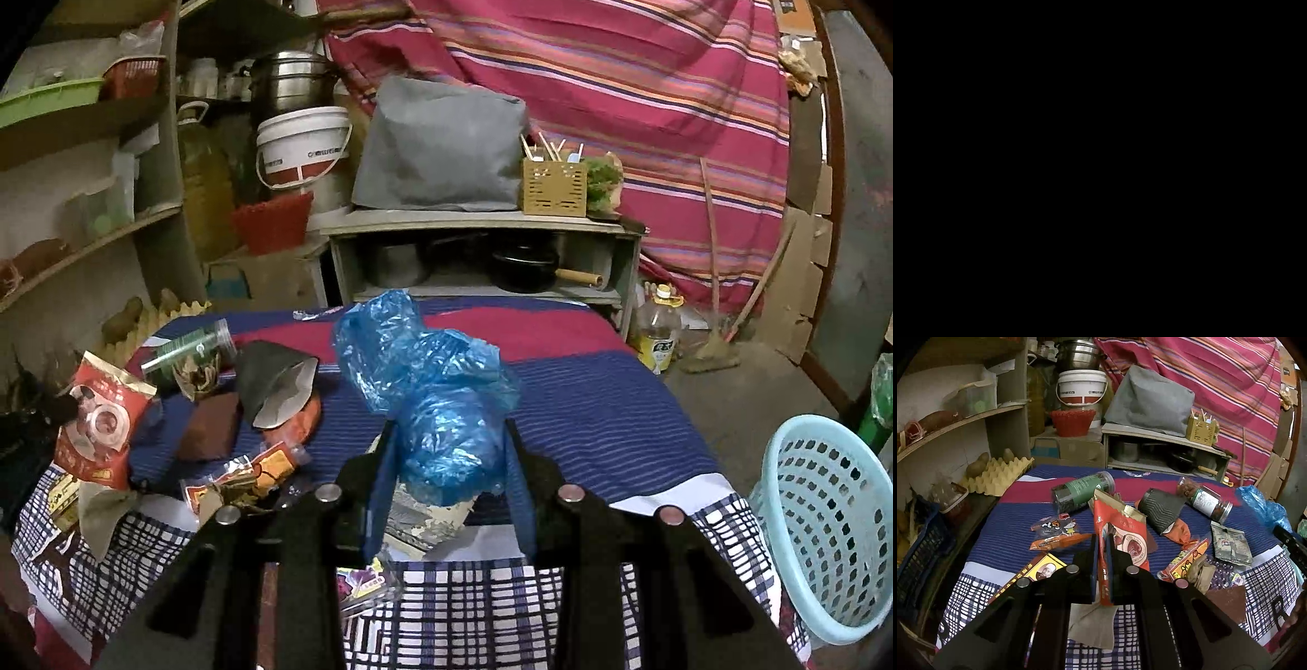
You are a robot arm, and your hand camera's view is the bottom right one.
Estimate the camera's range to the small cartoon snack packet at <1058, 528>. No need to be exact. Around 22 cm
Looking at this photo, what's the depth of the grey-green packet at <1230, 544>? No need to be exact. Around 22 cm
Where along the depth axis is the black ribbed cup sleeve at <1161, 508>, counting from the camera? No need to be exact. Around 27 cm
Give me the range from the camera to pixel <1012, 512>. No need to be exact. Around 30 cm
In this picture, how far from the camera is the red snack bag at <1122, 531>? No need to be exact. Around 14 cm
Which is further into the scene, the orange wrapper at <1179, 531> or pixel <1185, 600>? The orange wrapper at <1179, 531>
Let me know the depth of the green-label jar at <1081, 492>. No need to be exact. Around 29 cm
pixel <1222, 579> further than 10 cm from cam Yep
